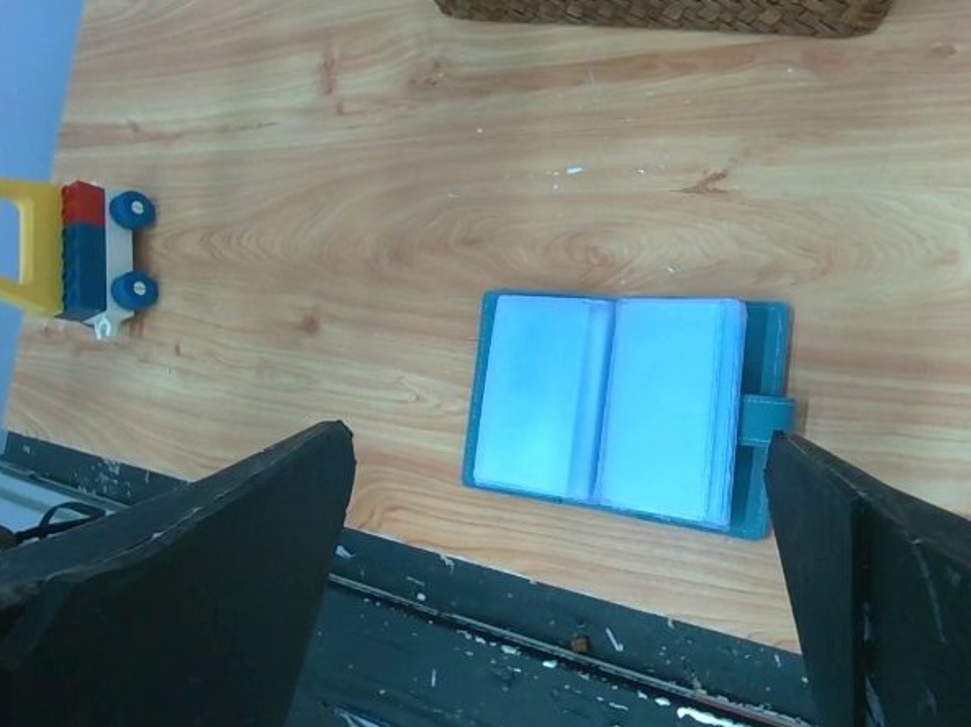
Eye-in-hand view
The left/right displacement of the brown woven tray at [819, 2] relative to the tool tip is 11 centimeters to the right.
Measured along the approach axis, the fingertips are short of the brown woven tray by 23 centimeters.
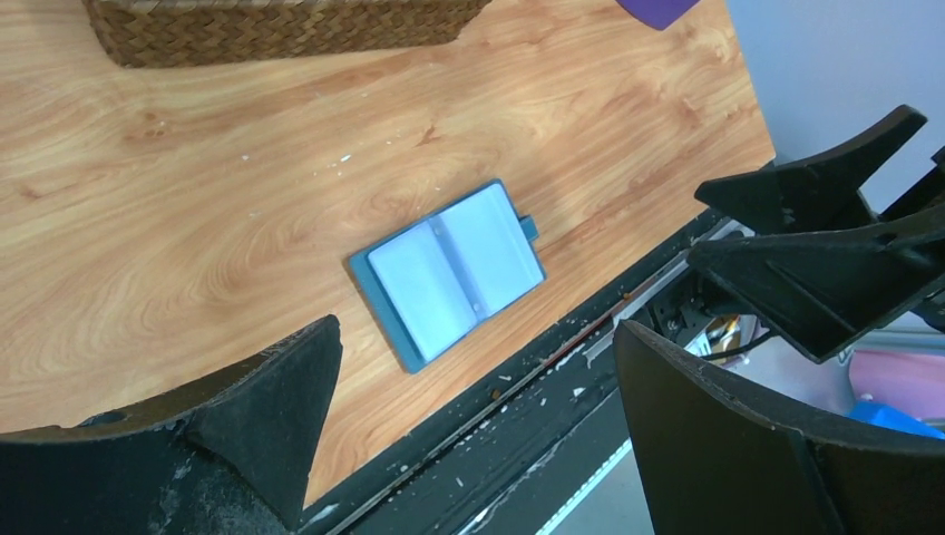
The left/right displacement of the brown woven tray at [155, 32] relative to the tool tip is 18 centimeters to the left.
Measured along the approach axis, the fingertips are short of the brown woven tray by 19 centimeters.
